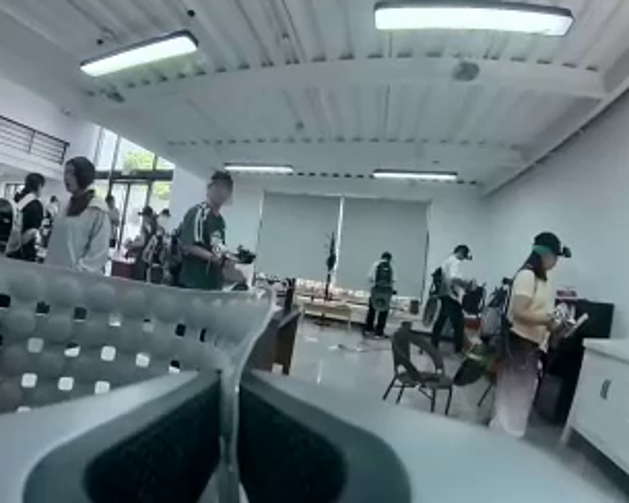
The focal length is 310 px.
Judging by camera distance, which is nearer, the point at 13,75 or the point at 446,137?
the point at 13,75

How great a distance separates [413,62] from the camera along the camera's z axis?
2.334 metres

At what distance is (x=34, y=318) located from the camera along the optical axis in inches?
5.80

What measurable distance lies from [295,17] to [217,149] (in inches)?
110.35

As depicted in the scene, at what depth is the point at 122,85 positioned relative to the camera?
274.9 cm

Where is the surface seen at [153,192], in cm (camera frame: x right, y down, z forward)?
(-250.1, -90.9, 436.9)

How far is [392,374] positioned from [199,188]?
3.605m

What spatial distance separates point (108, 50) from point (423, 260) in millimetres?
4996

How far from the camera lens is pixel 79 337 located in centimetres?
16.9

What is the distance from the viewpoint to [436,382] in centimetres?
223.1

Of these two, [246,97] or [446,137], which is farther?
[446,137]

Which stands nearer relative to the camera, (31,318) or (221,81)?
(31,318)

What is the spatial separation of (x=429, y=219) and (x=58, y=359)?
17.105ft

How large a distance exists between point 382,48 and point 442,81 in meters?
0.548

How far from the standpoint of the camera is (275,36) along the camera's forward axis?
6.955 ft

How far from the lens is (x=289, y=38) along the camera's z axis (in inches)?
85.02

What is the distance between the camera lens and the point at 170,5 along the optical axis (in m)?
1.657

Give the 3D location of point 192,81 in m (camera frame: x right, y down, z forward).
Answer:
(-1.161, -1.730, 2.679)

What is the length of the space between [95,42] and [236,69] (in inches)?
53.62

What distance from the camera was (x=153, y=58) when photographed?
185.9 cm

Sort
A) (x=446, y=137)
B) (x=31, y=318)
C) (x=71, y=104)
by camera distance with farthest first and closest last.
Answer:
1. (x=446, y=137)
2. (x=71, y=104)
3. (x=31, y=318)

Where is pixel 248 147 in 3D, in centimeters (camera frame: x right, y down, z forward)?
(-94.3, -156.0, 441.3)

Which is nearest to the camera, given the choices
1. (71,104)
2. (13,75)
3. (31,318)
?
(31,318)
